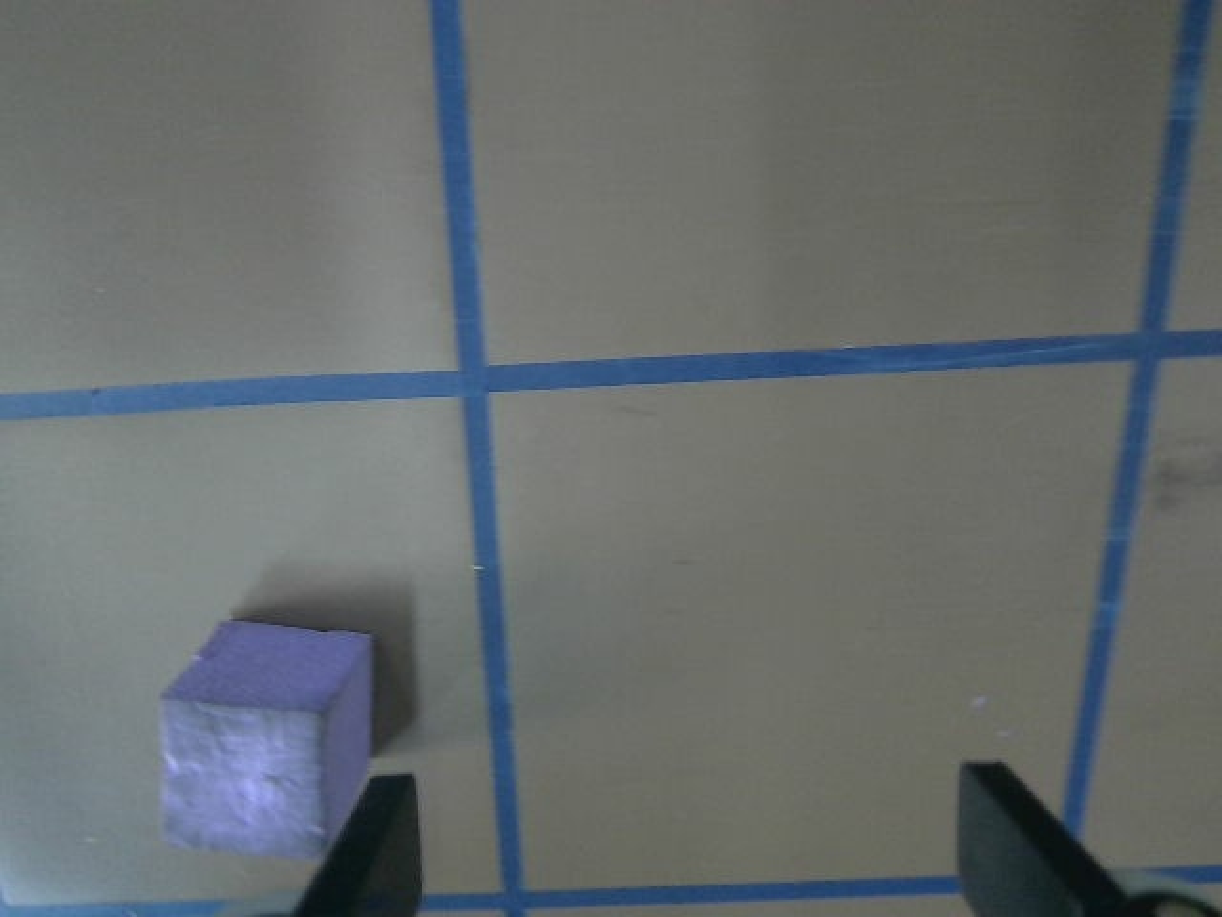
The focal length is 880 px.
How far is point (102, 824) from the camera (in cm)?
37.4
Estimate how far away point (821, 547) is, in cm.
32.9
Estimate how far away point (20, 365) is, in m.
0.313
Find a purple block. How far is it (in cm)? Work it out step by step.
Location: (270, 715)
Edges: (256, 852), (274, 625)
Size in pixels = √((274 - 256)² + (852 - 625)²) = 228 px
Actual size ≈ 8.0 cm
Distance from the camera = focal length × actual size / size in pixels = 880 × 8.0 / 228 = 30.9 cm
